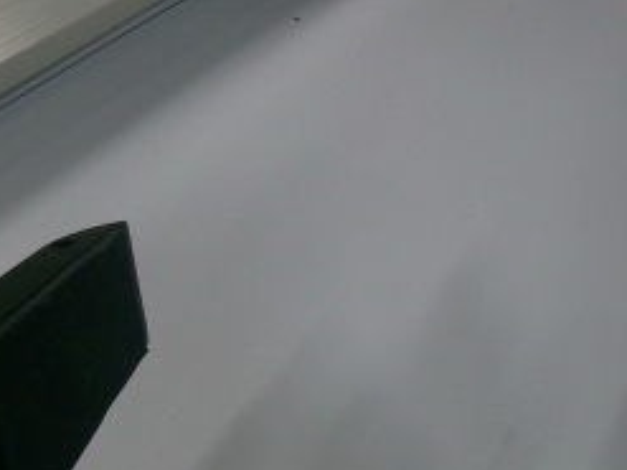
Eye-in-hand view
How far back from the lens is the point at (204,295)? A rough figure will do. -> 0.16 meters
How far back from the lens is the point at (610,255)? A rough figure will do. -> 0.16 meters
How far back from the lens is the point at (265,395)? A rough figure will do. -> 0.14 meters
